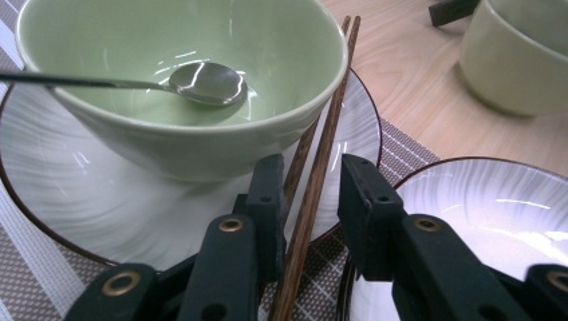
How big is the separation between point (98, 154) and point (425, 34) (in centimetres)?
32.3

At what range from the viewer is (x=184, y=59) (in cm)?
17.3

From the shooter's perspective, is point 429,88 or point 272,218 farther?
point 429,88

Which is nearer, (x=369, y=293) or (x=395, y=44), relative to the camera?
(x=369, y=293)

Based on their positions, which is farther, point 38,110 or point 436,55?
point 436,55

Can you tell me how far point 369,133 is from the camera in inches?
6.35

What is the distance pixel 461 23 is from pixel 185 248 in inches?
15.27

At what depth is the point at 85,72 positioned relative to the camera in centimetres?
11.9

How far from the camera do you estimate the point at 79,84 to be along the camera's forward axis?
92mm

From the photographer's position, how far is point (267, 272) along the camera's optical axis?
75 mm

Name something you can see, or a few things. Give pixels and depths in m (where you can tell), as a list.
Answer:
- spoon (201, 82)
- chopsticks (315, 166)
- green bowl (200, 146): 0.091 m
- small plate (81, 201): 0.129 m

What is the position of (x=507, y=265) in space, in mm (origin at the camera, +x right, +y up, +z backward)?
(114, -54, -147)

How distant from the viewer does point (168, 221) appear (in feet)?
0.462

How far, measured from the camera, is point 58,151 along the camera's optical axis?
13.8 centimetres

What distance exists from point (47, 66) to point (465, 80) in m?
0.304

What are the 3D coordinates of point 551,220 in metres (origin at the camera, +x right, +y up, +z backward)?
(0.140, -0.032, -0.150)

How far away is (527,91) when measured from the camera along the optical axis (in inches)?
8.32
